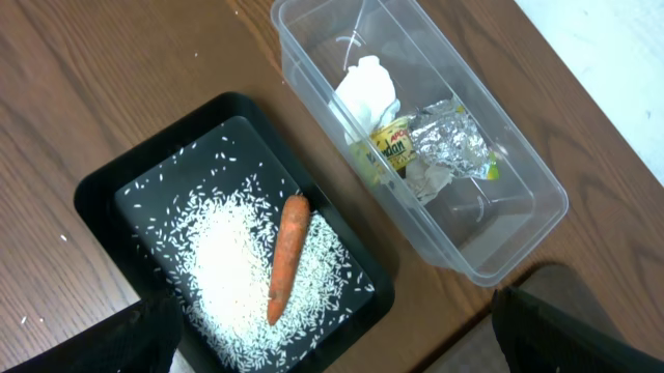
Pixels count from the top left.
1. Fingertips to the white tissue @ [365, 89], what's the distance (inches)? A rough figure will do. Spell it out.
thirteen inches
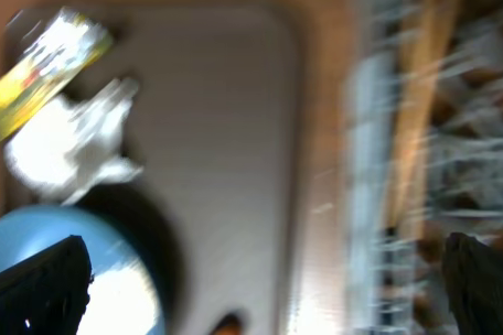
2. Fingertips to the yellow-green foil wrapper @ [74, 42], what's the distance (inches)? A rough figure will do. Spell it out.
twelve inches
